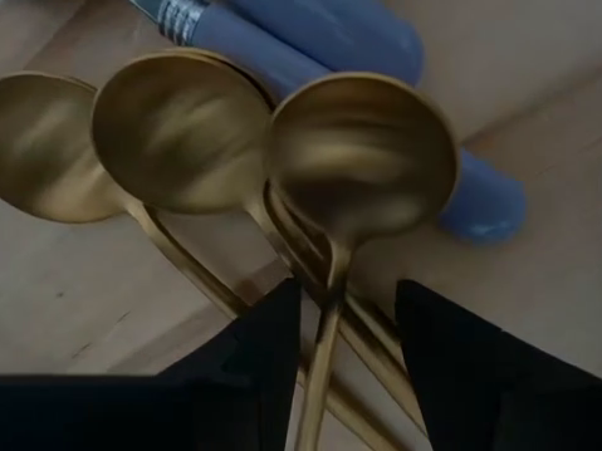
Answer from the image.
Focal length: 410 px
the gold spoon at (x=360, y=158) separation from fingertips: 4.3 centimeters
